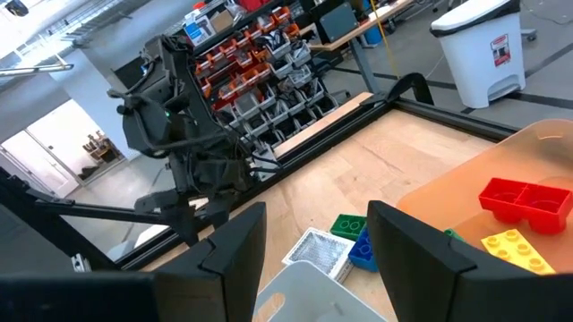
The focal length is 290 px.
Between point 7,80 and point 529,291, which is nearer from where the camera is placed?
point 529,291

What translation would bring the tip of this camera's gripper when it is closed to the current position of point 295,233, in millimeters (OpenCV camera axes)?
(2, 95, 352)

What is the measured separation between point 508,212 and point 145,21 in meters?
5.326

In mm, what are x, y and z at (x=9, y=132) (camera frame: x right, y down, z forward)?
(-4117, -442, 4229)

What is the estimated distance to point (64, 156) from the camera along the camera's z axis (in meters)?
4.536

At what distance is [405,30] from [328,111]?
2799mm

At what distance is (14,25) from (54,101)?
116.5 centimetres

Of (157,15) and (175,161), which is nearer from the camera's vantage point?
(175,161)

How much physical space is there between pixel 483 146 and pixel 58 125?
18.325 feet

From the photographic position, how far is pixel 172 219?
1.333 feet

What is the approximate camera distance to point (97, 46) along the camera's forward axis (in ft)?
14.403

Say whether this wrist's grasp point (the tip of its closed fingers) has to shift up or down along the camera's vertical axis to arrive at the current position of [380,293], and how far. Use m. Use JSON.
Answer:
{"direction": "down", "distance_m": 0.122}

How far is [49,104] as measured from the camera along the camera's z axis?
432.3 centimetres

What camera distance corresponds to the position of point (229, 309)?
0.063 metres

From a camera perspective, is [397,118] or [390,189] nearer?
[390,189]

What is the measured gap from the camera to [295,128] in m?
2.282

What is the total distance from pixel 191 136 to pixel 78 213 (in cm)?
33.3

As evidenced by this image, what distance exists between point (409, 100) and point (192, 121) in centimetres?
42.3

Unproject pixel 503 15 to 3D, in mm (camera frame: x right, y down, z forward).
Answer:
(1187, -810, 1573)

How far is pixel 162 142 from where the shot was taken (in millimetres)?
367

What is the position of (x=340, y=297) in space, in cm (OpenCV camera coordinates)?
(4.8, 12.2, 26.0)

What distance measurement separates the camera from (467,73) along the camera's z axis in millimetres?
1781

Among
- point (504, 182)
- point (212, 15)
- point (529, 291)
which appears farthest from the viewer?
point (212, 15)

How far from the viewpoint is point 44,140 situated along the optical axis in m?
4.407

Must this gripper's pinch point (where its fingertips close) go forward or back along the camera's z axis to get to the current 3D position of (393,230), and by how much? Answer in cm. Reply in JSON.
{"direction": "back", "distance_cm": 2.7}

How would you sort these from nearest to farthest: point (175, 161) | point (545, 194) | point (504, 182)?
1. point (545, 194)
2. point (504, 182)
3. point (175, 161)

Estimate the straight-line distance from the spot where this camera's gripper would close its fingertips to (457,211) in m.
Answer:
0.274
